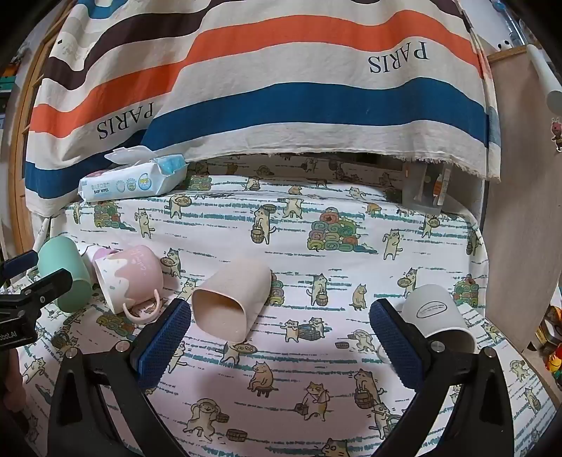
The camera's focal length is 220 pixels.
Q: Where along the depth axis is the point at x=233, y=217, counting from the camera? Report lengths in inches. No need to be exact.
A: 12 inches
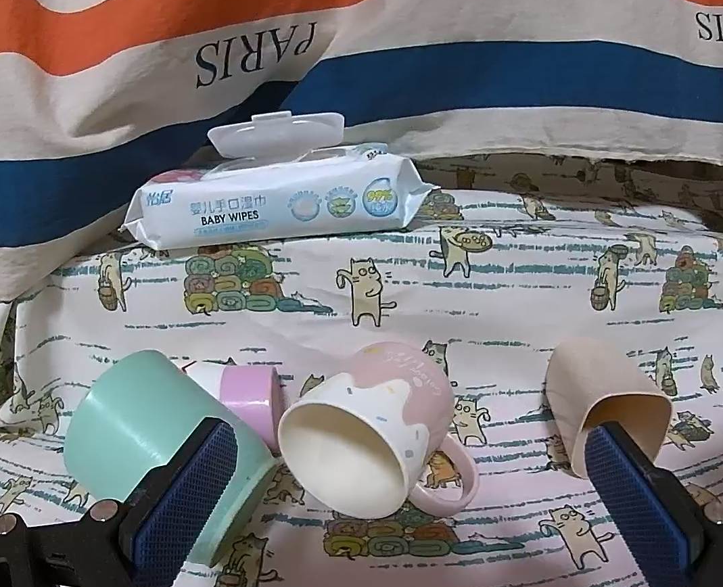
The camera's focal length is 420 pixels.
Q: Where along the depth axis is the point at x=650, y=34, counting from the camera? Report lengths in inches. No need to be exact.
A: 10 inches
